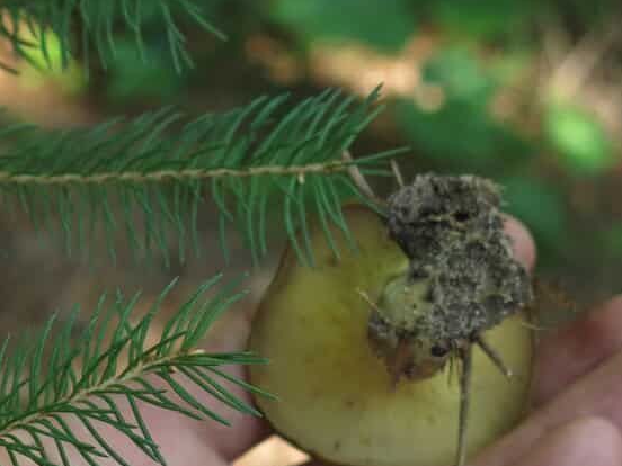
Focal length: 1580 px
Teleop here, how wide is the bolete mushroom so I can set the jaws? Roughly is fine. Reply in plain English.
Answer: 0.04 m
